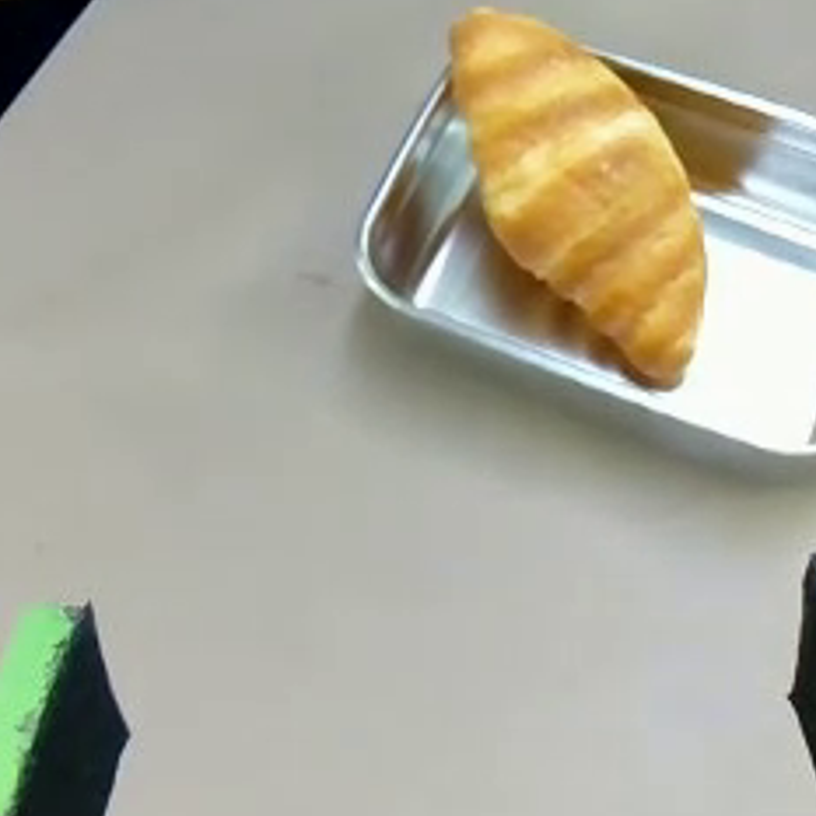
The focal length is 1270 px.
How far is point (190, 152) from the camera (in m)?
0.52
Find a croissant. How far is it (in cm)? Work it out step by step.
Pixel: (583, 180)
Opposite edges: (453, 56), (703, 306)
Span in the image = sqrt((703 - 453)^2 + (306 - 56)^2) = 354 px
Actual span: about 12.5 cm
Depth = focal length * actual span / span in the image = 1270 * 12.5 / 354 = 44.8 cm
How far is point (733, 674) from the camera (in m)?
0.40
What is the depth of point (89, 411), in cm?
46.8
